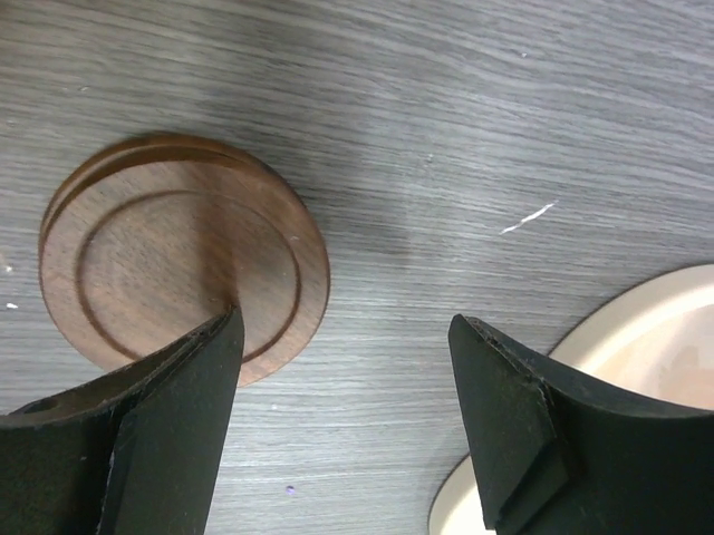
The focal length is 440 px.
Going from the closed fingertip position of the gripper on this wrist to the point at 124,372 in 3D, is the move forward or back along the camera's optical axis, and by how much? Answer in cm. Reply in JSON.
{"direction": "back", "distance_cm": 6.0}

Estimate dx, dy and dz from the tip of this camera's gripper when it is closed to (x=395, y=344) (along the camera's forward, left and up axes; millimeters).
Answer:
(41, -20, -14)

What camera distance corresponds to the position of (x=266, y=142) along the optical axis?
0.458 feet

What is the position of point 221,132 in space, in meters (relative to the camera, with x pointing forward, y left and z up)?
(0.136, 0.042, 0.043)

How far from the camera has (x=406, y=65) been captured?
0.138 meters

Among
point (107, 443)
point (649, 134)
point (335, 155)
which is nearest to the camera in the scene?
point (107, 443)

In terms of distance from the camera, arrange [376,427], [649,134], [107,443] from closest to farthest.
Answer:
[107,443]
[649,134]
[376,427]

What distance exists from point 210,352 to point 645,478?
9.4cm

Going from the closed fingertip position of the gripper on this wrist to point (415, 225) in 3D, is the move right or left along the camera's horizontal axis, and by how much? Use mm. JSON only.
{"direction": "right", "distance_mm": 25}

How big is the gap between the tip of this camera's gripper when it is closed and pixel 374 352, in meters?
0.046

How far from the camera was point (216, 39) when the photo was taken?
0.124m

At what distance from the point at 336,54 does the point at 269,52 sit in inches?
0.79

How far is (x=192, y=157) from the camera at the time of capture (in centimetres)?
12.5

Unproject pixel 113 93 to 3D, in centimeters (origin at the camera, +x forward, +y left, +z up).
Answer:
(12.5, 7.0, 5.1)

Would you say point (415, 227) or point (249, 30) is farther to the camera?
point (415, 227)

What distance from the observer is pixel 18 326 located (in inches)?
5.95

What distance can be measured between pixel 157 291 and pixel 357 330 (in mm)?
79

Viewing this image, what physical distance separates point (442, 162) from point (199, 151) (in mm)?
81

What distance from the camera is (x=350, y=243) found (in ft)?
0.534

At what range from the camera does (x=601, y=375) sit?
0.223 m

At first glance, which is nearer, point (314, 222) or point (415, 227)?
point (314, 222)

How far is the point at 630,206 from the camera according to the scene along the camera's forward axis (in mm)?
182

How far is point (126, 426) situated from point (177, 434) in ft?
0.075

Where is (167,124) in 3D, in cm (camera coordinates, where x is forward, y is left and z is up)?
(13.1, 5.7, 4.4)

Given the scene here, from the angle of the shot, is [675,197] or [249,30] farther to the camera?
[675,197]

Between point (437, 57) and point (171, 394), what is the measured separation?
0.404ft

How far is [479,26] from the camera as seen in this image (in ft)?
0.449
